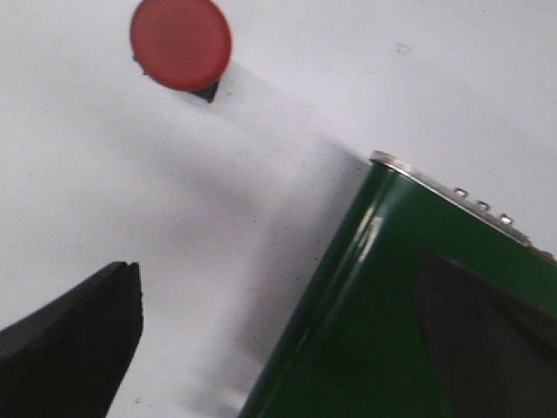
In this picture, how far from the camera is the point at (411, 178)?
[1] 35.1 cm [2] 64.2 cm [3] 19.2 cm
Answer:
[3]
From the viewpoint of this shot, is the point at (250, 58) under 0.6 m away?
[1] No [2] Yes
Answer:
[2]
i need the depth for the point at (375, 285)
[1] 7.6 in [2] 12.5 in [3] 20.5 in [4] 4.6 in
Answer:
[1]
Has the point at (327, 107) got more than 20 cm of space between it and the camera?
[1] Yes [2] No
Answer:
[1]
